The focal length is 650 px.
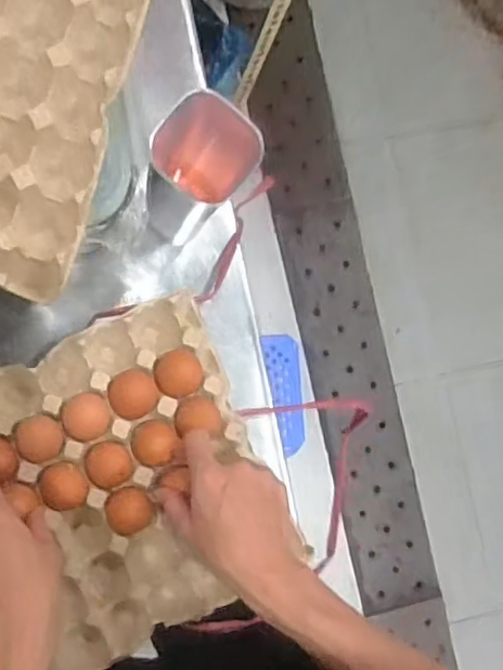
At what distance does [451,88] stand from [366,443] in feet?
2.952

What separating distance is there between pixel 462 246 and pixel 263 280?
0.462m

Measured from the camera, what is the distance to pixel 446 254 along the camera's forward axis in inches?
67.38

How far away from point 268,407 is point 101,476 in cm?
22.6

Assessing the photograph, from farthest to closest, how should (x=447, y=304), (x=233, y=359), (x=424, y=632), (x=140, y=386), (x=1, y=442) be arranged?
(x=447, y=304)
(x=424, y=632)
(x=233, y=359)
(x=140, y=386)
(x=1, y=442)

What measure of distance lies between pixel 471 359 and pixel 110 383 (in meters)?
1.268

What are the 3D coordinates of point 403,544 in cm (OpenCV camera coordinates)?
(35.8, 50.7, 155.8)

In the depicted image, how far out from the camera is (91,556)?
585 mm

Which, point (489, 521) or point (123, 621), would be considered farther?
point (489, 521)

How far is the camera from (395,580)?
1525 millimetres

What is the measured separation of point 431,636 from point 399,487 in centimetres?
36.3

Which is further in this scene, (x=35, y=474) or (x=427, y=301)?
(x=427, y=301)

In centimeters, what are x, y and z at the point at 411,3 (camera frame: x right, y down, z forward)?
(36.3, -77.2, 193.9)

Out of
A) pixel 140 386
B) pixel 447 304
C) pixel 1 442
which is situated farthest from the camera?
pixel 447 304

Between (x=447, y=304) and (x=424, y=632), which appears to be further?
(x=447, y=304)

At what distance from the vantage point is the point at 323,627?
44.9 centimetres

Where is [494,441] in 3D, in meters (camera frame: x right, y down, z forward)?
(0.567, 0.273, 1.661)

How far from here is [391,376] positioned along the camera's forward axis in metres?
1.660

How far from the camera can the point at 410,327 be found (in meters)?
1.697

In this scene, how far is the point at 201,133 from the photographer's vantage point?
2.259 ft

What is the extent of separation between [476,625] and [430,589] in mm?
164

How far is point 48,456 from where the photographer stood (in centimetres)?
57.0

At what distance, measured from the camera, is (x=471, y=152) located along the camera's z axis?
184.9 cm
